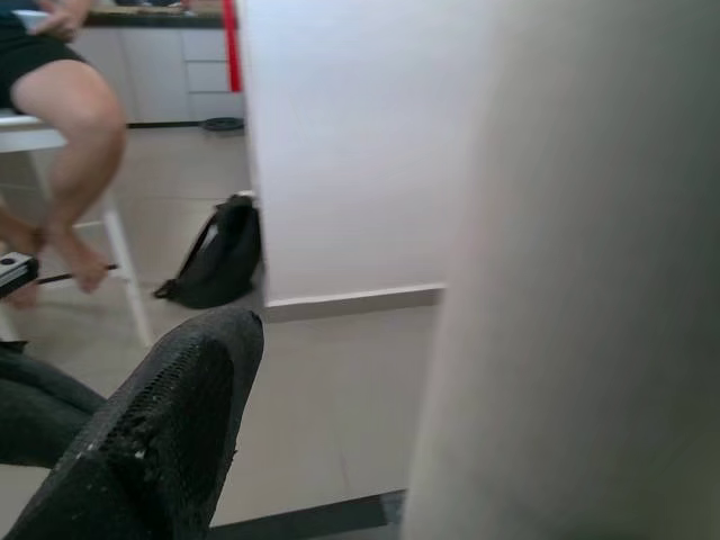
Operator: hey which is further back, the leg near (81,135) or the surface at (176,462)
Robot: the leg near (81,135)
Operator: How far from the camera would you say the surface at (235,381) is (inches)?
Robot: 3.2 in
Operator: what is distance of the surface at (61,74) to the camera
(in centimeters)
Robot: 88.0 cm
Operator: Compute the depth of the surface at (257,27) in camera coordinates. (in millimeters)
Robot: 945 mm
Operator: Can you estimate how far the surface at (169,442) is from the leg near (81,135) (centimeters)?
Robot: 103.3 cm
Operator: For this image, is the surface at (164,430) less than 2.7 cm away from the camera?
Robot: no
